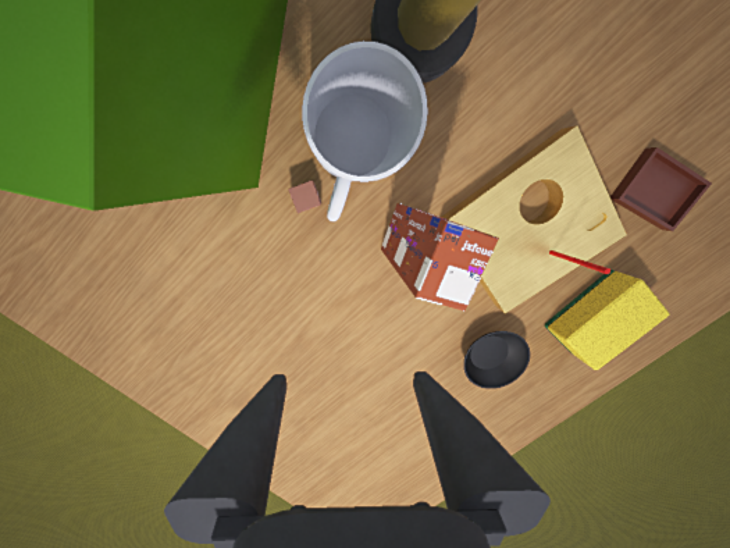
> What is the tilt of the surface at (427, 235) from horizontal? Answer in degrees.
about 90 degrees
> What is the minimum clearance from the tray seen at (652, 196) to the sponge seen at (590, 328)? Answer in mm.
about 63 mm
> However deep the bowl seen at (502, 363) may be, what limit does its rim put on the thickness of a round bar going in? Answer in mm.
about 77 mm
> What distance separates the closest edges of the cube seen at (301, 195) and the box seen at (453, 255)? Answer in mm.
about 77 mm
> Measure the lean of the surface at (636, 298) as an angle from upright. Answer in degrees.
about 90 degrees
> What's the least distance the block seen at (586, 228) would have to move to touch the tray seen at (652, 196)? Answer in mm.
about 13 mm
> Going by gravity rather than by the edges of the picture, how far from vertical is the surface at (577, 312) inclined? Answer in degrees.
about 1 degree
